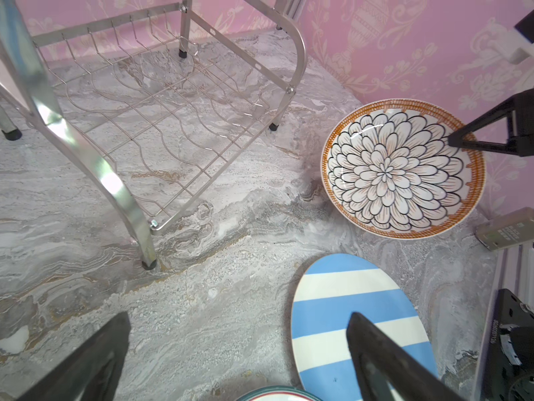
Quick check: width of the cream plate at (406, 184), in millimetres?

approx. 182 mm

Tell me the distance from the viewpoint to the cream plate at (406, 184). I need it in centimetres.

approx. 33.8 cm

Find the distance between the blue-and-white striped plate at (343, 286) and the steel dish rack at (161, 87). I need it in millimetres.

approx. 416 mm

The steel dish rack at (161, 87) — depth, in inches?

approx. 15.5 in

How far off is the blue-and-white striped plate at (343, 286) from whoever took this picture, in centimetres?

approx. 31.2 cm

